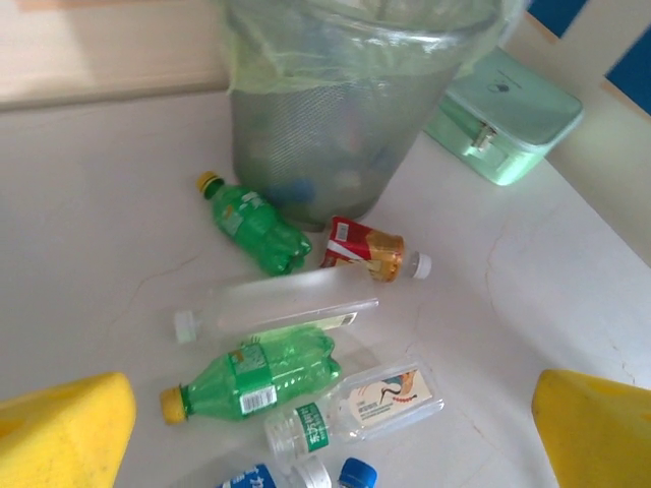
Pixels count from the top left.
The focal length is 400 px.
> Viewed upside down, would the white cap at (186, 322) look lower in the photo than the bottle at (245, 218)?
no
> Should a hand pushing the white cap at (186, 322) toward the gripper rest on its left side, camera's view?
yes
